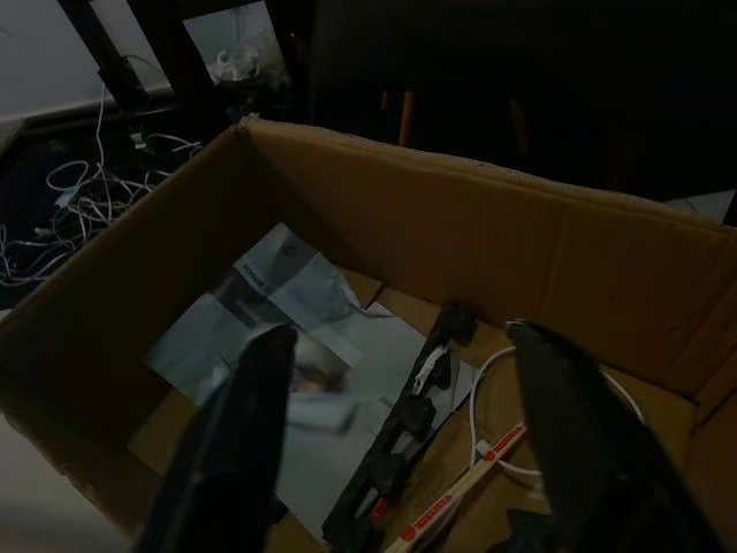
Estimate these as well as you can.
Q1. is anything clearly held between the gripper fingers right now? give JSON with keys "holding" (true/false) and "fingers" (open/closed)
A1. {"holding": false, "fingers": "open"}

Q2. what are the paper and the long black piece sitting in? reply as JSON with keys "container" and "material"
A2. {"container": "open box", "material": "cardboard"}

Q3. What depth does the camera see the point at (213, 255) at? In cm, please. Return JSON.
A3. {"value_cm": 33.8}

Q4. Give me the depth of the long black plastic strip @ (393, 432). In cm, please. Return JSON.
A4. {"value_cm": 27.2}

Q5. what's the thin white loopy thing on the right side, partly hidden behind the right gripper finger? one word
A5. Cable

Q6. Measure how far the long black plastic strip @ (393, 432) and the point at (271, 205) are from each other. In cm, please. Return JSON.
A6. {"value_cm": 19.6}

